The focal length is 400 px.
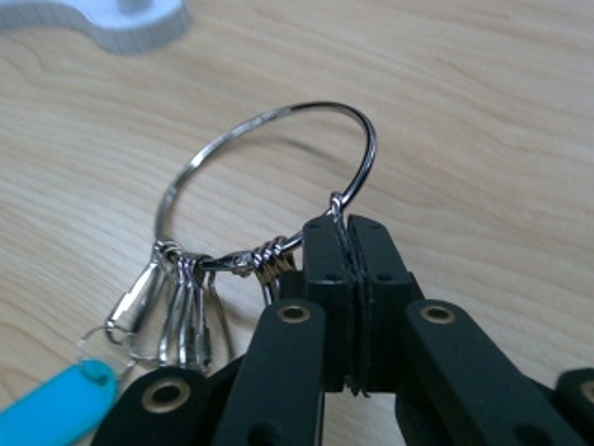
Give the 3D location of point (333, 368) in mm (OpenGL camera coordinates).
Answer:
(7, -30, -82)

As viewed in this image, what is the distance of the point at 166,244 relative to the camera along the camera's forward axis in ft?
0.509

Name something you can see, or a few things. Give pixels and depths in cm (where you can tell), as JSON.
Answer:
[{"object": "large metal key ring", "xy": [271, 175]}, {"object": "blue tag", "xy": [47, 407], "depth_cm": 11.7}]

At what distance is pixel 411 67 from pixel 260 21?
3.82 inches

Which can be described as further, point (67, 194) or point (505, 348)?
point (67, 194)

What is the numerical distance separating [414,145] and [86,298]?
0.482 ft

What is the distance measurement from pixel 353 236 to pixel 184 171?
0.100 meters

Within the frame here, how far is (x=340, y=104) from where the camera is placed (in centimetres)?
19.6

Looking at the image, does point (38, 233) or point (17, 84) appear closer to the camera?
point (38, 233)

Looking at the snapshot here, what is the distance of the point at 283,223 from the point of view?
160 millimetres

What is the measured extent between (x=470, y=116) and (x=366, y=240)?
0.127 m

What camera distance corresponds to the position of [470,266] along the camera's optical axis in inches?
5.72

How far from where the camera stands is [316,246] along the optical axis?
9.5 centimetres

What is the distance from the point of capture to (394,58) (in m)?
0.217

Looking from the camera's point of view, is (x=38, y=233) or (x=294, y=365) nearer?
(x=294, y=365)

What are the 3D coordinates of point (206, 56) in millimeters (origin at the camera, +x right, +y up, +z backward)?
(-50, 93, -226)

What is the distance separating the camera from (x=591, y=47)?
21.5 cm

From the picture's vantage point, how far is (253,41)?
232mm
